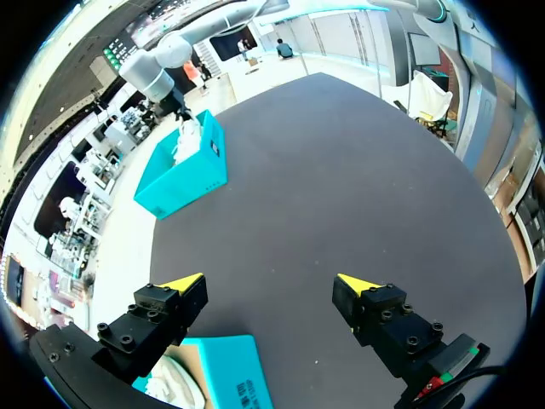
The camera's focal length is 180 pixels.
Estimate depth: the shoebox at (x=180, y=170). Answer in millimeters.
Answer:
442 millimeters.
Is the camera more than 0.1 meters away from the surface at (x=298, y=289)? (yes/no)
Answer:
Yes.
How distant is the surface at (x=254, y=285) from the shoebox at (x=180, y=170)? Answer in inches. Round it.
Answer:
14 inches.
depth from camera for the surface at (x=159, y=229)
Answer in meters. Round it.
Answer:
0.54 meters.
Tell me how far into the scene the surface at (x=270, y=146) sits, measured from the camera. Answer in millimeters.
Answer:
546 millimeters.
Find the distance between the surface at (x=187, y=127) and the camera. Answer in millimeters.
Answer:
518 millimeters.
